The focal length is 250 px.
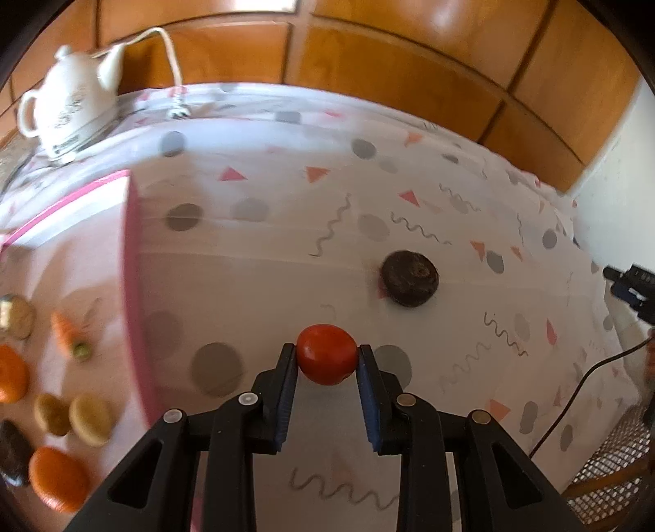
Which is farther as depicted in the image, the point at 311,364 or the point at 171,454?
the point at 311,364

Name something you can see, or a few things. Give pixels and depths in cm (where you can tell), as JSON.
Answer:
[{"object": "white kettle", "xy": [70, 111]}, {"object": "small red tomato", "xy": [326, 354], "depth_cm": 10.1}, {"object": "wicker basket", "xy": [610, 467]}, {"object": "carrot", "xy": [68, 334]}, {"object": "dark round fruit", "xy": [409, 278], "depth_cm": 16.0}, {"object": "pink-edged tray", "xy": [133, 295], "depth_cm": 11.5}]

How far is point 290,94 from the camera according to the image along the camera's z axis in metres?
0.294

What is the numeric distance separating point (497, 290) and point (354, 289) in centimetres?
15.4

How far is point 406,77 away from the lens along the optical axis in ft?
0.928

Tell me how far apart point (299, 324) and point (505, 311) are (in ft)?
0.634

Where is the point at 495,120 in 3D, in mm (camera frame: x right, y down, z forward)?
(322, -313, 318)

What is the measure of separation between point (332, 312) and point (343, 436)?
7.5 cm

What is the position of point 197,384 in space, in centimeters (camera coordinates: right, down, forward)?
(-6.7, 5.3, 11.3)

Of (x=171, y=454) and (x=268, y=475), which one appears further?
(x=268, y=475)

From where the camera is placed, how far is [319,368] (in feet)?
0.332

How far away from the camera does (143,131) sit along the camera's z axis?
18.1 cm

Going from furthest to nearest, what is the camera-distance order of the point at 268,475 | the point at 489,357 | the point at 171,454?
the point at 489,357 → the point at 268,475 → the point at 171,454

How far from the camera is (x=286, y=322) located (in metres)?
0.145

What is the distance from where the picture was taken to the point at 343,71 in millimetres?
283

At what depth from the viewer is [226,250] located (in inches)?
6.31

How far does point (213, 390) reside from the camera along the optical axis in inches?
4.51

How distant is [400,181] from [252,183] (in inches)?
6.31
